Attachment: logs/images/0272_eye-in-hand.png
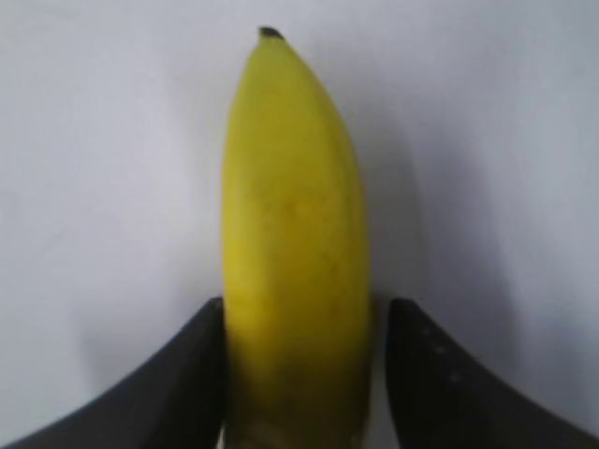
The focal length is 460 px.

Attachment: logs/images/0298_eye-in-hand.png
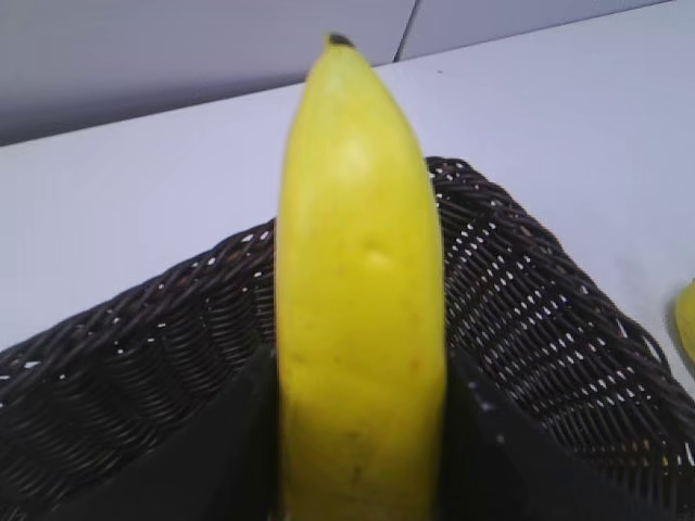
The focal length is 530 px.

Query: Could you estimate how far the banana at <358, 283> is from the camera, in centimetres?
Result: 8.8 centimeters.
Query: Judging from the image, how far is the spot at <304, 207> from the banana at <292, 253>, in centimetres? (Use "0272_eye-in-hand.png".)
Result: 1.0 centimeters.
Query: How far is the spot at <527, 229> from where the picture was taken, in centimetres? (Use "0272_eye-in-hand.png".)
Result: 13.8 centimeters.
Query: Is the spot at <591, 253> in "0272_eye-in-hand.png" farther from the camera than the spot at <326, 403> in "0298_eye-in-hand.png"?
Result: Yes.
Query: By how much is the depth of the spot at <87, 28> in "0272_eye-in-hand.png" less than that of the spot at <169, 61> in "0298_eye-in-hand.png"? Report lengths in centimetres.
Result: 25.7 centimeters.
